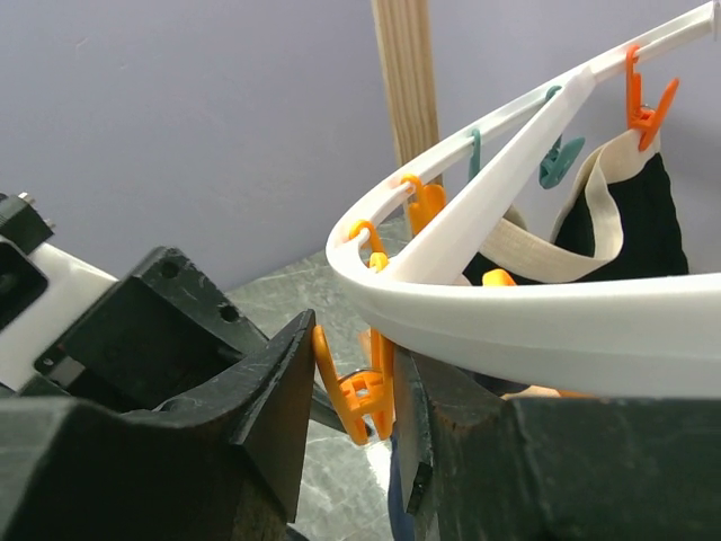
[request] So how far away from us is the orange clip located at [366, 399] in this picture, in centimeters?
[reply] The orange clip located at [366, 399] lies at roughly 14.5 cm from the camera.
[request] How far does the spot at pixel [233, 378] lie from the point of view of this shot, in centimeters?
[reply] The range from the camera to the spot at pixel [233, 378] is 9.1 cm.
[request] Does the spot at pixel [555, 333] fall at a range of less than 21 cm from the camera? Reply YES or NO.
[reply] YES
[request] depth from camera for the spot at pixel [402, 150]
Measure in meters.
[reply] In camera coordinates, the spot at pixel [402, 150] has a depth of 0.460 m.
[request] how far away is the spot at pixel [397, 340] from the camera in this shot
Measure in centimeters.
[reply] The spot at pixel [397, 340] lies at roughly 11.6 cm from the camera.
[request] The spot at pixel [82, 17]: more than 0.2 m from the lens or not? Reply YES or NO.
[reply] YES
